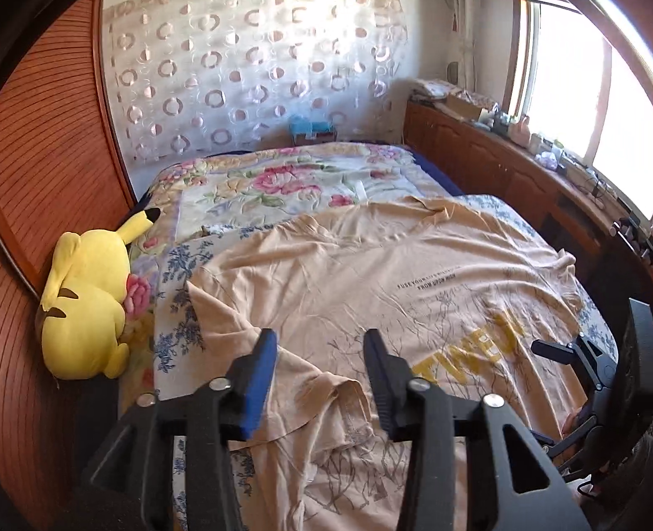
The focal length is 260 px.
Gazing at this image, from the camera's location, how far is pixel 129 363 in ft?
1.312

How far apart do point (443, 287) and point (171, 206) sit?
910mm

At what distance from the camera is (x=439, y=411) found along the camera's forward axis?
0.064 metres

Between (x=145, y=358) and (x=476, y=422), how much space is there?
579 millimetres

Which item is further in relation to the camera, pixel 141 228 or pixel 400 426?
pixel 141 228

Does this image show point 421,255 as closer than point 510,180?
Yes

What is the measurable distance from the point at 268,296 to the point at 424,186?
104.1 cm

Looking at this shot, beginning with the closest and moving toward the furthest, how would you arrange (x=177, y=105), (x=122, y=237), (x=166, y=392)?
(x=166, y=392) → (x=122, y=237) → (x=177, y=105)

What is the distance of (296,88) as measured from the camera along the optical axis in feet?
5.163

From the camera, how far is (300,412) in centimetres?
18.2

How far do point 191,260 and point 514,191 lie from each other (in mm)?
1612

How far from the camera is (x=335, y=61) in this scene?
147.1 cm

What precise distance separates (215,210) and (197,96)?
1.224 metres

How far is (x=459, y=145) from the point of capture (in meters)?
1.486

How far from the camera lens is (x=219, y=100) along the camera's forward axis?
143.3cm

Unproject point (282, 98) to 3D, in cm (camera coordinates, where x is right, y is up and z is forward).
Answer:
(-31.8, 124.3, 159.5)

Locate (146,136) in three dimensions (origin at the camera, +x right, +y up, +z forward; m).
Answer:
(-1.325, 0.979, 1.378)

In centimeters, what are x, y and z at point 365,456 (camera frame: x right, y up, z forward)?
(3.2, -15.0, 15.9)

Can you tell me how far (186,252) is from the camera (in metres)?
0.310

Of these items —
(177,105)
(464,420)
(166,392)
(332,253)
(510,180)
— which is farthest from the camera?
(177,105)

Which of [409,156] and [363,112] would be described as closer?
[409,156]

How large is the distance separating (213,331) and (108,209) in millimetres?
895

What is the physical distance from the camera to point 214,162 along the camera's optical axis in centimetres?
110.5
